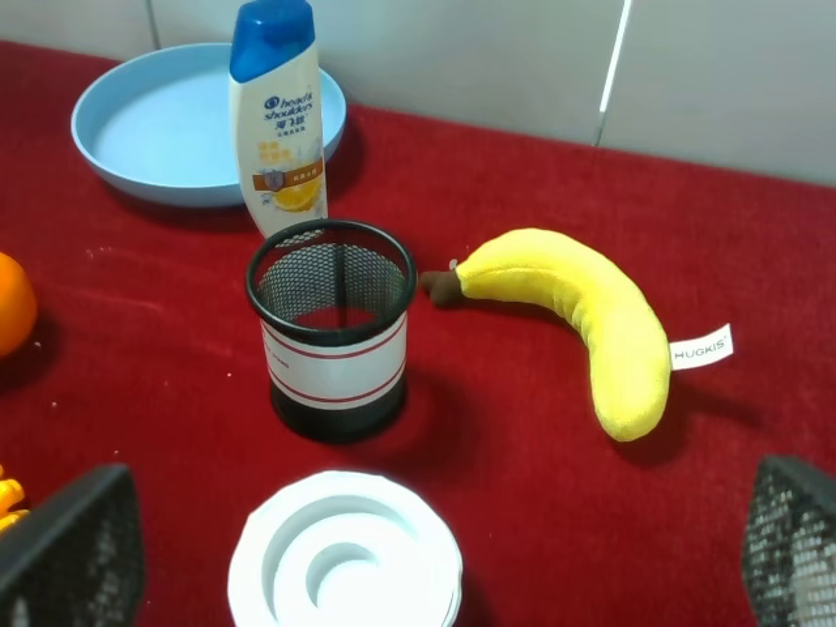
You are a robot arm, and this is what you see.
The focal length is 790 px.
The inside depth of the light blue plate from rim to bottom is 28 millimeters.
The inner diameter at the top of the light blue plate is 196 millimeters.
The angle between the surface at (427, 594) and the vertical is 61°.
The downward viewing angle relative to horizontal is 46°.
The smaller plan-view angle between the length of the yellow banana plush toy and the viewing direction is 42°.
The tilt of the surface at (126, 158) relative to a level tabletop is 3°.
